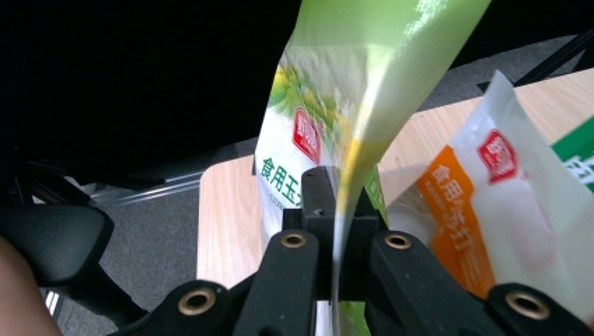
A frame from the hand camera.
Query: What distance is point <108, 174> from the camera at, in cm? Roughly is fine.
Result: The estimated depth of point <108, 174> from the camera is 109 cm.
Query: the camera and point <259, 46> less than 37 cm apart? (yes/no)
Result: No.
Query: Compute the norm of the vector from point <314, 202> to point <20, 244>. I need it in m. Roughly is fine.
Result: Point <20, 244> lies at a distance from point <314, 202> of about 0.39 m.
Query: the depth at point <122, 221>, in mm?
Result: The camera sees point <122, 221> at a depth of 1191 mm.
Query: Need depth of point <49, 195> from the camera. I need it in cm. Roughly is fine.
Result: The distance from the camera to point <49, 195> is 109 cm.
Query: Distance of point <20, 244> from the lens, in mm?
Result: Relative to the camera, point <20, 244> sits at a depth of 324 mm.
